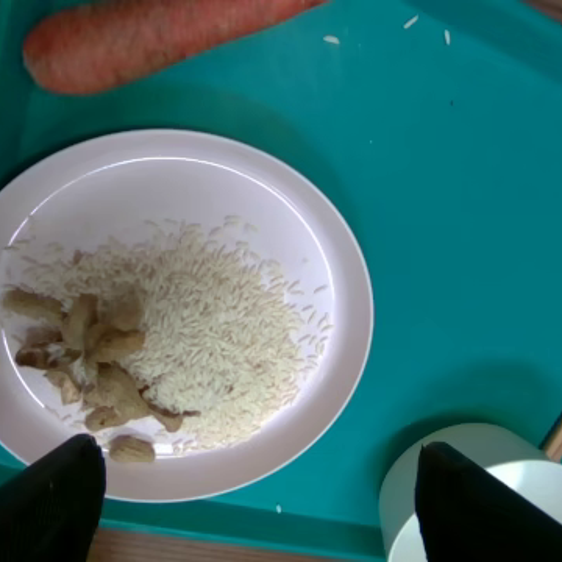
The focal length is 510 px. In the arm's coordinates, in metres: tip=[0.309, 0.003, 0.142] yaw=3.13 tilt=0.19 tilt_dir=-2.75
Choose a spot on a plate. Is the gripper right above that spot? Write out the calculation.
Plate: at (138, 181)
Where the gripper would land: (205, 239)
Gap right in the image ≈ -0.027 m
Gap up in the image ≈ 0.027 m
Image right, in the arm's axes = (cos(yaw), sin(yaw)) = (cos(3.13), sin(3.13)) = (-1.000, 0.012)
Image up, in the arm's axes = (-sin(yaw), cos(yaw)) = (-0.012, -1.000)
Move = gap right × image right + gap up × image up = -0.027 × (-1.000, 0.012) + 0.027 × (-0.012, -1.000) = (0.027, -0.027) m
New position = tip + move = (0.309, 0.003) + (0.027, -0.027) = (0.336, -0.024) m
Length of the move = √(0.027² + (-0.027)²) = 0.038 m
Lined up (within 0.02 m)? 0.038 ≥ 0.02, so no
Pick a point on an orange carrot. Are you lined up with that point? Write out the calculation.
Orange carrot: at (102, 44)
Where the gripper would land: (205, 239)
Gap right in the image ≈ -0.034 m
Gap up in the image ≈ 0.078 m
Image right, in the arm's axes = (cos(yaw), sin(yaw)) = (cos(3.13), sin(3.13)) = (-1.000, 0.012)
Image up, in the arm's axes = (-sin(yaw), cos(yaw)) = (-0.012, -1.000)
Move = gap right × image right + gap up × image up = -0.034 × (-1.000, 0.012) + 0.078 × (-0.012, -1.000) = (0.033, -0.078) m
New position = tip + move = (0.309, 0.003) + (0.033, -0.078) = (0.342, -0.075) m
Length of the move = √(0.033² + (-0.078)²) = 0.085 m
Lined up (within 0.02 m)? 0.085 ≥ 0.02, so no
